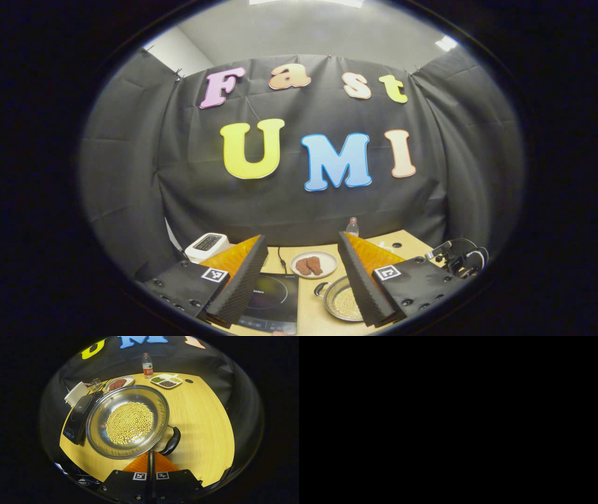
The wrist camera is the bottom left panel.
Q1. Give the range difference of the wooden table at pixel (x=205, y=424) relative to the surface at (x=179, y=472). Give it in centimetres. Return JSON.
A1. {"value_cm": 15.6}

Q2. The surface at (x=108, y=436) is less than 30 cm from camera, true? Return JSON.
A2. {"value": true}

Q3. Does the surface at (x=93, y=415) fall at a range of less than 17 cm from the camera? Return JSON.
A3. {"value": false}

